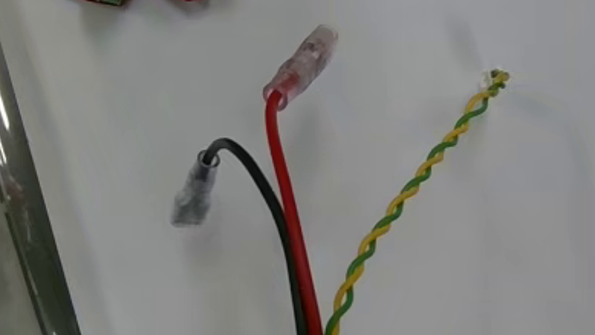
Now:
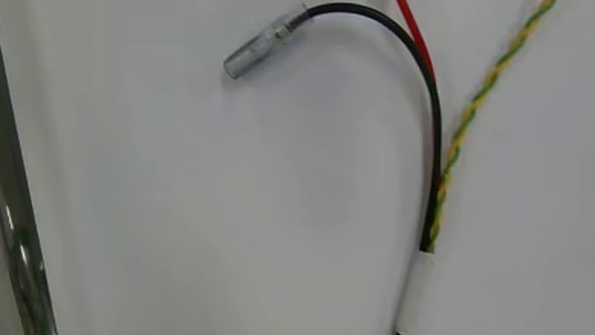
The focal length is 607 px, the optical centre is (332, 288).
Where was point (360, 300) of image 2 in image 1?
out of view
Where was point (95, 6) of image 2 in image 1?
[121, 180]
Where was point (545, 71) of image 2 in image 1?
[534, 174]
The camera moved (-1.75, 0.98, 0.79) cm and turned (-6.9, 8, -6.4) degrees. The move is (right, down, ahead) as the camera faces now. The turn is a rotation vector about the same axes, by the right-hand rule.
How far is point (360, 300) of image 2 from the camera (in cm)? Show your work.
In image 1: out of view, so can't triangulate
Depth by eye ≈ 15.9 cm
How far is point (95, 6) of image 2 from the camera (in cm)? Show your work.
In image 1: (121, 180)
Lens distortion: small
Corrected for the turn = (121, 180) rotated by (6.9, -8, 6.4) degrees = (31, 63)
Disparity in x = 31 − 95 = -64 px
Pixels from centre = 31 − 332 = -301 px
Depth = (focal length × move right − pixels from centre × move ahead) ÷ disparity = (607 × (-1.75) − (-301) × 0.79) ÷ (-64) = (-1062.25 − (-237.79)) ÷ (-64) = -824.46 ÷ (-64) = 12.9 cm
